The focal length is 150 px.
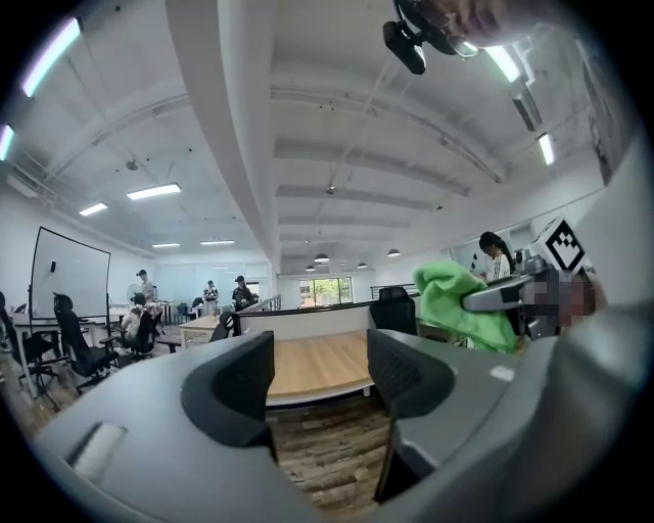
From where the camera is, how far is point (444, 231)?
5.463 m

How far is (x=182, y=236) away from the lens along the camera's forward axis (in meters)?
4.935

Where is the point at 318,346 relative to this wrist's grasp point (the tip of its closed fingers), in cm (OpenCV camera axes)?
(-5.0, 64.6, 101.9)

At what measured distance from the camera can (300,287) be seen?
6461mm

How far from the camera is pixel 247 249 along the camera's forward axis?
5865mm

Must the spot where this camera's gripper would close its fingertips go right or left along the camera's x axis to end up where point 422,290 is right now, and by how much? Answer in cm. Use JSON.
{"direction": "right", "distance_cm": 12.9}

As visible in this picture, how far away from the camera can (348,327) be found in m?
1.486

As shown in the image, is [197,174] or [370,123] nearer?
[370,123]

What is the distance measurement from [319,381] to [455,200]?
692.4cm

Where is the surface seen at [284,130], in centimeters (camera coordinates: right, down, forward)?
(-64.5, -213.8, 206.9)

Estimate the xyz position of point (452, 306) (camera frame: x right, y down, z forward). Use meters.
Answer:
(0.177, 0.066, 0.171)

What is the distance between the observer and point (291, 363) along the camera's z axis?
858 mm

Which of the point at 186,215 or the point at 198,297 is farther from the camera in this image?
the point at 198,297

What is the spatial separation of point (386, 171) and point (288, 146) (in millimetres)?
2071

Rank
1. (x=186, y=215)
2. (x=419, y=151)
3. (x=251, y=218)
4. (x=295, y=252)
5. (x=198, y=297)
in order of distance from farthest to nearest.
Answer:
(x=295, y=252)
(x=198, y=297)
(x=186, y=215)
(x=419, y=151)
(x=251, y=218)

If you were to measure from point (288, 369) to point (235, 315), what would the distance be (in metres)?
0.800

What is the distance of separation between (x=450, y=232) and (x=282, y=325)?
277.78 inches

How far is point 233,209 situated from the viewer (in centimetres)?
431.2

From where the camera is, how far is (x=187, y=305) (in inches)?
176.71

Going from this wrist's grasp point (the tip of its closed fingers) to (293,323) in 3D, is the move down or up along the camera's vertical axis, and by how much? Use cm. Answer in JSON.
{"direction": "down", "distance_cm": 55.6}

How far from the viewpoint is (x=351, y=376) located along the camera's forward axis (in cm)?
66.9

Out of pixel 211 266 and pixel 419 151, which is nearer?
pixel 419 151

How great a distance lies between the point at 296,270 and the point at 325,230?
7.057 ft

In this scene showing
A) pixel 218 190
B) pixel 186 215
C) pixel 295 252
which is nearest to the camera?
pixel 218 190

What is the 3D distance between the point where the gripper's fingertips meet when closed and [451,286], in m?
0.159

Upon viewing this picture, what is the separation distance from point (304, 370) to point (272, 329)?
0.674 m

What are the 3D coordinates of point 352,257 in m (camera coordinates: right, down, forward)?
(1.320, -0.060, 7.087)
